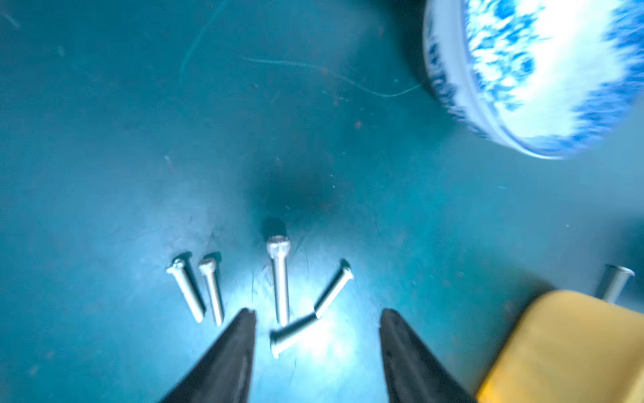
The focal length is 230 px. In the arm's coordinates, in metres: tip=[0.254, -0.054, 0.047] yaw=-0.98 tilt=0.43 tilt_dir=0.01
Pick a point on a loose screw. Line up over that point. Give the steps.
Loose screw: at (293, 334)
Where the gripper would land: (302, 278)
Error right in the image ≈ -0.007 m
Error up in the image ≈ -0.032 m
Image right, in the arm's axes = (cos(yaw), sin(yaw)) = (cos(-0.98), sin(-0.98)) = (0.557, -0.830)
Image up, in the arm's axes = (-sin(yaw), cos(yaw)) = (0.830, 0.557)
Move = error right × image right + error up × image up = -0.007 × (0.557, -0.830) + (-0.032) × (0.830, 0.557) = (-0.030, -0.012) m
Target = tip + move = (0.254, -0.054) + (-0.030, -0.012) = (0.224, -0.066) m
Length of the move = √((-0.030)² + (-0.012)²) = 0.032 m
Lined up before the move (within 0.02 m)? 0.032 ≥ 0.02, so no
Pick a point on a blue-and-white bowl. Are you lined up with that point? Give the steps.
Blue-and-white bowl: at (533, 69)
Where the gripper would land: (302, 278)
Error right in the image ≈ 0.137 m
Error up in the image ≈ 0.116 m
Image right, in the arm's axes = (cos(yaw), sin(yaw)) = (cos(-0.98), sin(-0.98)) = (0.557, -0.830)
Image up, in the arm's axes = (-sin(yaw), cos(yaw)) = (0.830, 0.557)
Move = error right × image right + error up × image up = 0.137 × (0.557, -0.830) + 0.116 × (0.830, 0.557) = (0.173, -0.049) m
Target = tip + move = (0.254, -0.054) + (0.173, -0.049) = (0.427, -0.103) m
Length of the move = √(0.173² + (-0.049)²) = 0.180 m
Lined up (within 0.02 m)? 0.180 ≥ 0.02, so no
